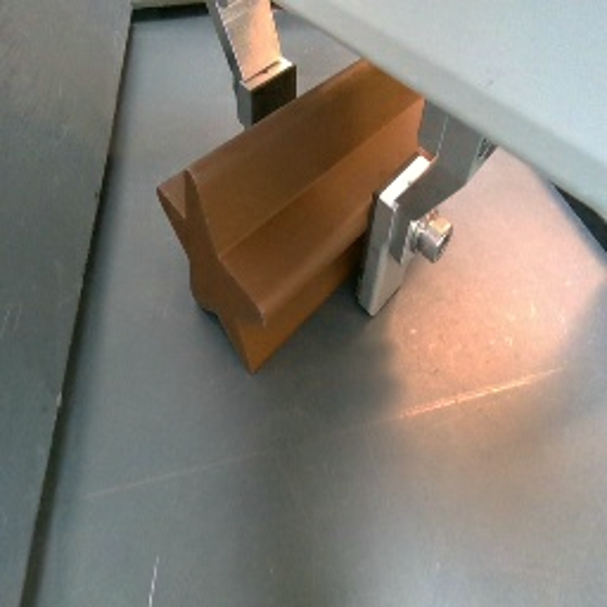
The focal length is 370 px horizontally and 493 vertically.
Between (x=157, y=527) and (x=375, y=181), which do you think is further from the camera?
(x=375, y=181)

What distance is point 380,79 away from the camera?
135 millimetres

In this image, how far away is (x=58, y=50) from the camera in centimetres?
17.1

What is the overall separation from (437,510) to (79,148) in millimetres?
171

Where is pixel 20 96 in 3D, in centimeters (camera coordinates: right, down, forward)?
(-10.7, -6.1, 14.3)

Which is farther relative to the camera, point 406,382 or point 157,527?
point 406,382

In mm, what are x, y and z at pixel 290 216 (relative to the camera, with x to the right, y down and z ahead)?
(-2, -21, 116)

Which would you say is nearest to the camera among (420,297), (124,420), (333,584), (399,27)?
(399,27)

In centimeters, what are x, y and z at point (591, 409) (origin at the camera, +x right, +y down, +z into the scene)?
(9.5, 2.5, 11.9)

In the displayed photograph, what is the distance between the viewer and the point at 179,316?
0.135 metres

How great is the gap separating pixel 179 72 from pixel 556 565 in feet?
0.807

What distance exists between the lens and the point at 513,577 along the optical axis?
0.313ft

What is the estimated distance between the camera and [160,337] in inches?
5.11

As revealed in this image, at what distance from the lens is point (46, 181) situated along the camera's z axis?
13.7 cm

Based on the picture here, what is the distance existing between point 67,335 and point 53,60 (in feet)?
0.351

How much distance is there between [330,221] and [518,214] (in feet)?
0.331

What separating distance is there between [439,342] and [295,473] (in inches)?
2.44

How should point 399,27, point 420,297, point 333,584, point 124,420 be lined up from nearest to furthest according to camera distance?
point 399,27
point 333,584
point 124,420
point 420,297

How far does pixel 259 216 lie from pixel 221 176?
1.5 cm

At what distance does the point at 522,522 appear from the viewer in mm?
102

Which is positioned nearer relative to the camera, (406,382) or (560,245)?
(406,382)

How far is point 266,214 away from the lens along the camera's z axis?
0.377 feet

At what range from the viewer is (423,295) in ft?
0.463
